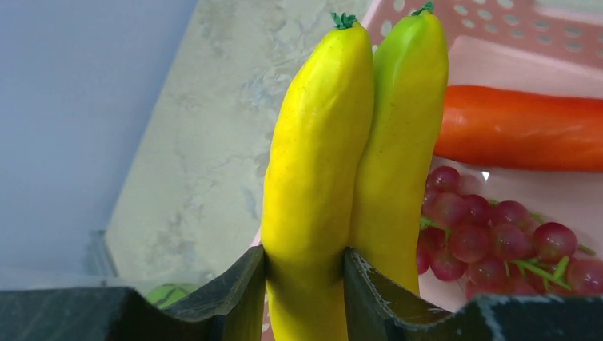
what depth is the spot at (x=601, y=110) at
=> about 6.1 inches
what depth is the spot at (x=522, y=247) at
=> about 6.8 inches
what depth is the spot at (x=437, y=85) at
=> about 4.3 inches
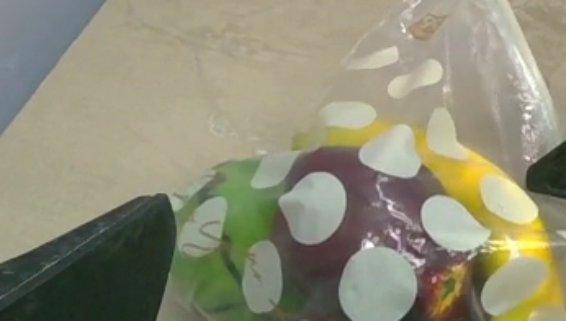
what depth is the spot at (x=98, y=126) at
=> about 17.7 inches
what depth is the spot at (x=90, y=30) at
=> about 19.1 inches
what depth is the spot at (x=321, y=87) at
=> about 18.5 inches
